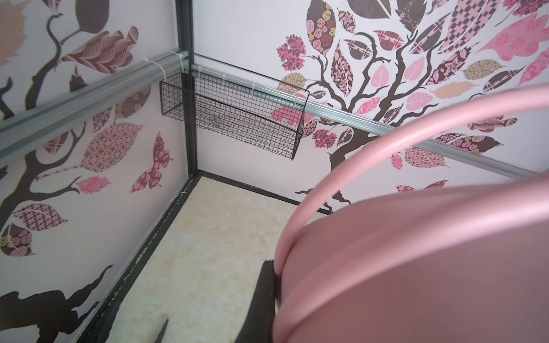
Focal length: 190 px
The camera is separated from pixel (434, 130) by 2.1 inches.
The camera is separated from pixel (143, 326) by 18.2 inches.
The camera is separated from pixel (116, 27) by 13.8 inches.
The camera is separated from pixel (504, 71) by 19.1 inches.
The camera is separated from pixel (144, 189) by 22.4 inches.
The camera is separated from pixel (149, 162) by 22.1 inches.
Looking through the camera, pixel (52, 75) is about 10.9 inches away.
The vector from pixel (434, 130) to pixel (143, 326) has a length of 26.3 inches.
